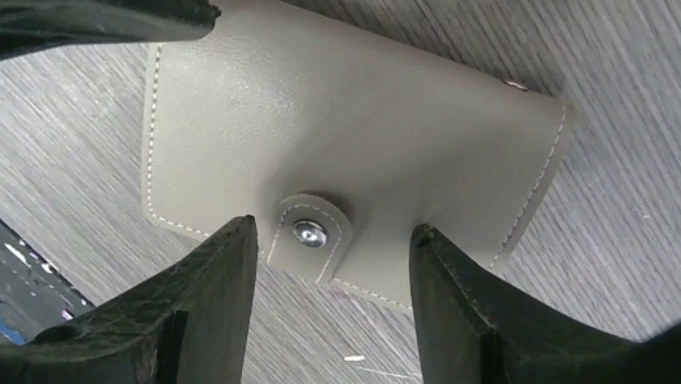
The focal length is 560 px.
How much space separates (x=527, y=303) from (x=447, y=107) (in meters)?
0.057

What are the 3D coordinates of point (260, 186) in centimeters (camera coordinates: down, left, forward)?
(-0.2, 2.2, 15.3)

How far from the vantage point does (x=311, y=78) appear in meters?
0.135

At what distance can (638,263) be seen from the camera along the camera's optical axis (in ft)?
0.554

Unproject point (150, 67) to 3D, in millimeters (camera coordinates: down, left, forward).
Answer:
(-31, 48, 140)

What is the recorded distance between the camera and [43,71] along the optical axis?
18.1cm

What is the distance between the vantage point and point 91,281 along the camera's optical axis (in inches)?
9.49

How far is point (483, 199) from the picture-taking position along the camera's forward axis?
0.469 ft

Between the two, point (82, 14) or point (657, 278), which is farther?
point (657, 278)

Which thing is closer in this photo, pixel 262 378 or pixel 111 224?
pixel 111 224

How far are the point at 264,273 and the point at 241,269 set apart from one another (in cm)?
8.3

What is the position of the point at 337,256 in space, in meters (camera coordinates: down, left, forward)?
(0.018, 0.001, 0.158)

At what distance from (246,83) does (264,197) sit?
0.109 feet

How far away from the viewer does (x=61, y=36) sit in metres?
0.104

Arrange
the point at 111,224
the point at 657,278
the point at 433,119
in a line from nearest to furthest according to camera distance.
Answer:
the point at 433,119
the point at 657,278
the point at 111,224

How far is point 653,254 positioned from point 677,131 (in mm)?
42

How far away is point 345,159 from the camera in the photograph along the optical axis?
0.472 feet

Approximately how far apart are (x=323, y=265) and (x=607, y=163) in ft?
0.275

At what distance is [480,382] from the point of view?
0.076 metres

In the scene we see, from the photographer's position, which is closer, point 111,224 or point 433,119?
point 433,119

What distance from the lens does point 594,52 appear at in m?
0.135

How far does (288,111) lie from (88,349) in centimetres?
8.5

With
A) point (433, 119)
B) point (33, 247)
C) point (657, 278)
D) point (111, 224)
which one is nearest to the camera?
point (433, 119)
